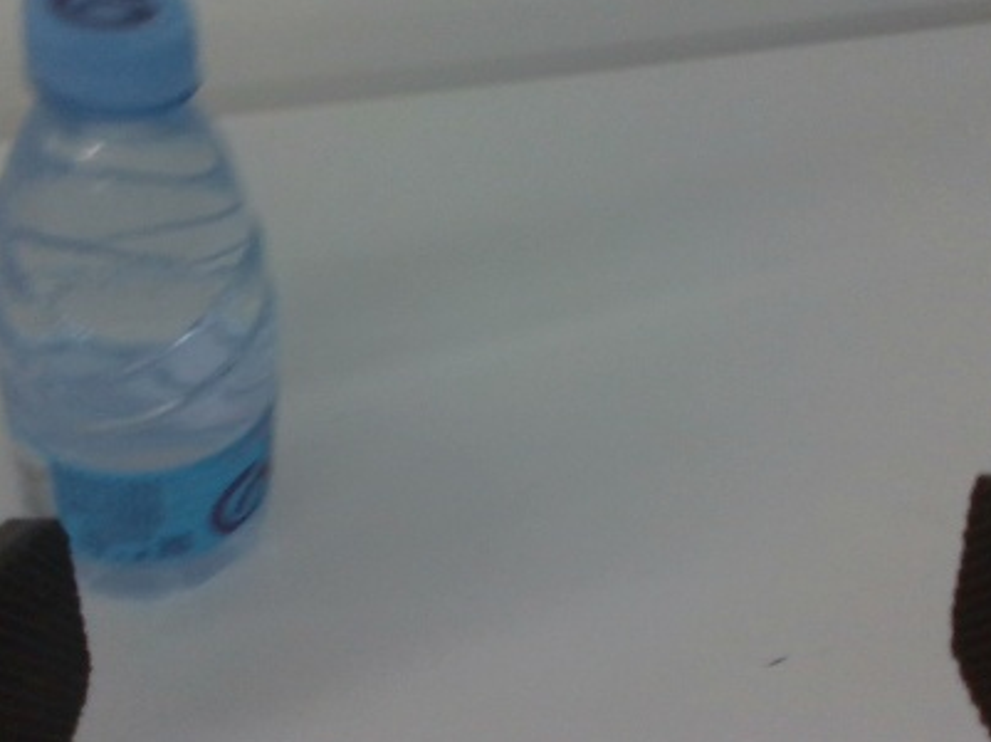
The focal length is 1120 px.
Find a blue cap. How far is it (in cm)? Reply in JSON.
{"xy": [107, 18], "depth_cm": 20.7}
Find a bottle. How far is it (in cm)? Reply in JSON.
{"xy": [129, 293], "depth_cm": 23.7}
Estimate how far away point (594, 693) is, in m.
0.30
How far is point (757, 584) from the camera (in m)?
0.34
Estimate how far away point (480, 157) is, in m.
0.48
